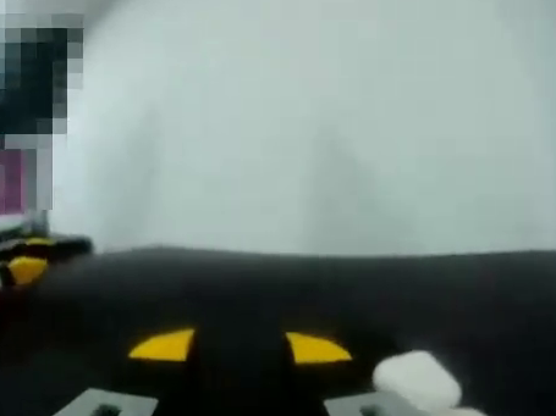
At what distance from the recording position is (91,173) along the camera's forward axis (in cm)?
114.9

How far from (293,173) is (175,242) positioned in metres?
0.502

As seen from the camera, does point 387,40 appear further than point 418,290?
Yes

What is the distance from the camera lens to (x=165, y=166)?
84.6cm

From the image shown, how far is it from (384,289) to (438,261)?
0.636 ft

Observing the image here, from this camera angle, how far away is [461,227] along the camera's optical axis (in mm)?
440

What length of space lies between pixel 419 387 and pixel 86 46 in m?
2.244

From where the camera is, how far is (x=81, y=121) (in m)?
1.212

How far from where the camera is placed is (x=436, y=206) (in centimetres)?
47.0

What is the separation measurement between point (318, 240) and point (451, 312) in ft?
1.363

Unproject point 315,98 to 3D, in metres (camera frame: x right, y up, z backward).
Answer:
(0.097, 0.264, -0.581)

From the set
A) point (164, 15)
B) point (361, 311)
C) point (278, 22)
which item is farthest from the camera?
point (164, 15)

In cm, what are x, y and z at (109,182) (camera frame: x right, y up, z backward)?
(-80.4, 13.2, -105.3)

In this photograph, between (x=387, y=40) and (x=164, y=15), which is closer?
(x=387, y=40)

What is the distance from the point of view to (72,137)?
4.232 ft

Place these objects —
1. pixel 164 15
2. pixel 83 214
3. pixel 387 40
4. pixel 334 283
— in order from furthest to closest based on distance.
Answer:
pixel 83 214, pixel 164 15, pixel 387 40, pixel 334 283

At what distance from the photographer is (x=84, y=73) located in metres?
1.204

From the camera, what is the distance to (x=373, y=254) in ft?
1.787

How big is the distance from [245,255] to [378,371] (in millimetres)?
524

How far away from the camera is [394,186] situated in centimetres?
51.5

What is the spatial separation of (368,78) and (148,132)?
79.6cm

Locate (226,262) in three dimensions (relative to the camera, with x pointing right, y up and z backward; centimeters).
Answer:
(-10.7, -11.7, -53.2)

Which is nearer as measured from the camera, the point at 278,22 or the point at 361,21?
the point at 361,21
